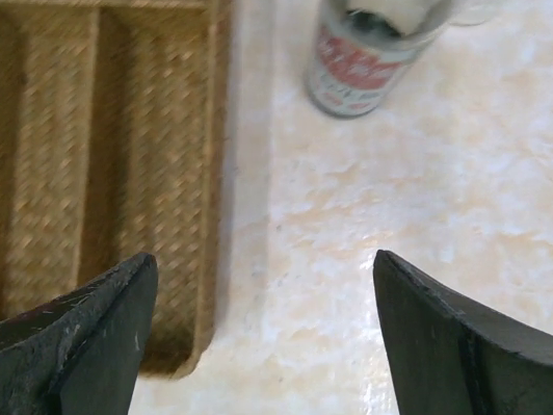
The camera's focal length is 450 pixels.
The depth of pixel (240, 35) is 36.1 centimeters.
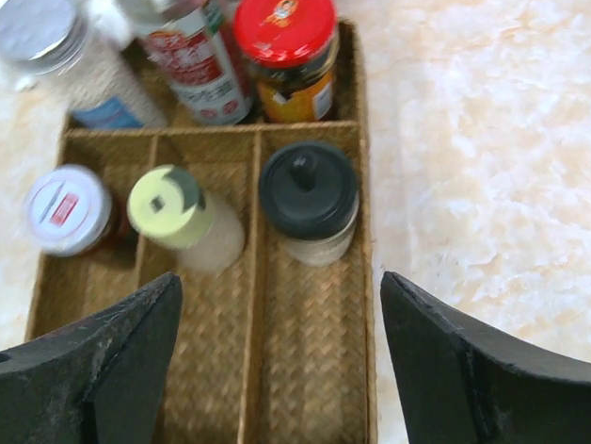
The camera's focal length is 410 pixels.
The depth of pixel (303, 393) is 32.1 centimeters.
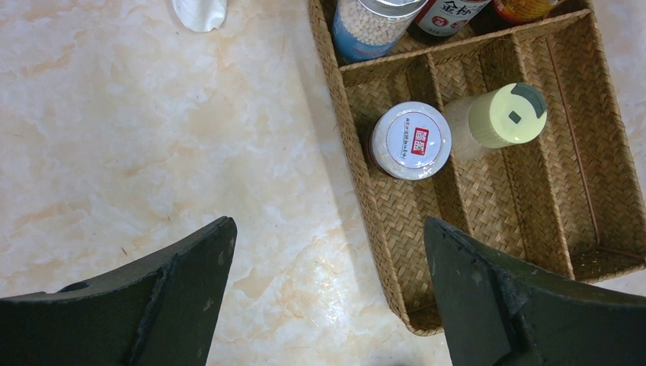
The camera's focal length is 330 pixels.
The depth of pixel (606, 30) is 37.2 centimeters.
